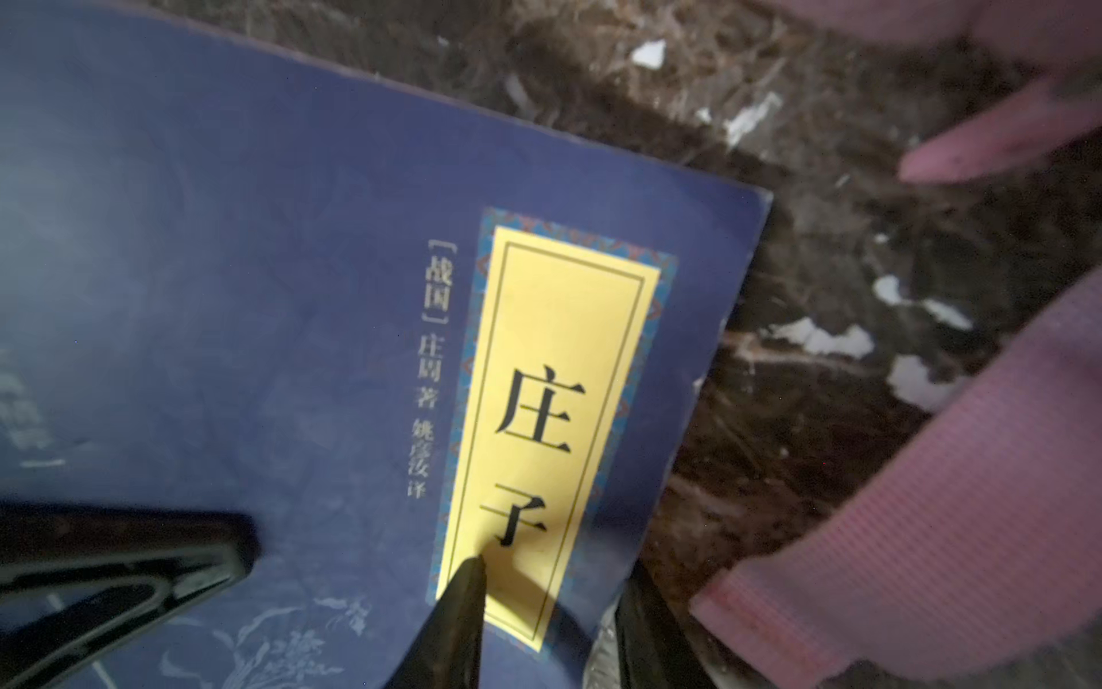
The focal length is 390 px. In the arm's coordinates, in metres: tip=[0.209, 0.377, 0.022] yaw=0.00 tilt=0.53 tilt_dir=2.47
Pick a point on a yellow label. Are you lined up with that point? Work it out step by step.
Yellow label: at (554, 418)
Spot straight below the gripper: (542, 578)
Error right in the image ≈ 0.006 m
Error up in the image ≈ 0.040 m
Image right, in the arm's axes = (cos(yaw), sin(yaw)) = (cos(0.00), sin(0.00)) = (1.000, 0.000)
Image up, in the arm's axes = (-sin(yaw), cos(yaw)) = (0.000, 1.000)
Move = error right * image right + error up * image up = 0.006 * (1.000, 0.000) + 0.040 * (0.000, 1.000) = (0.006, 0.040) m
Target = tip + move = (0.209, 0.377) + (0.006, 0.040) = (0.215, 0.417) m
Distance to move = sqrt(0.006^2 + 0.040^2) = 0.040 m
Lined up (within 0.02 m)? 0.040 >= 0.02, so no
